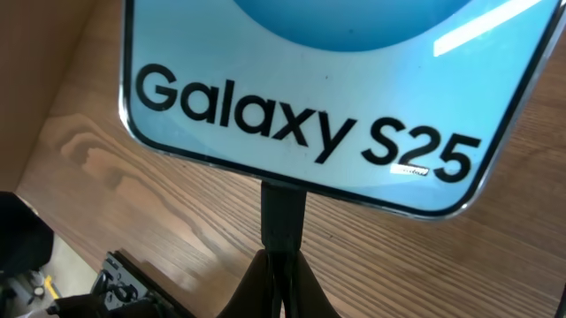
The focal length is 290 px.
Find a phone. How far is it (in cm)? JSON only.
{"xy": [347, 98], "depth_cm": 5.0}
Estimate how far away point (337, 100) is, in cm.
5.0
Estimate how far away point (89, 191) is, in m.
0.56
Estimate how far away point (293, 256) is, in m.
0.08
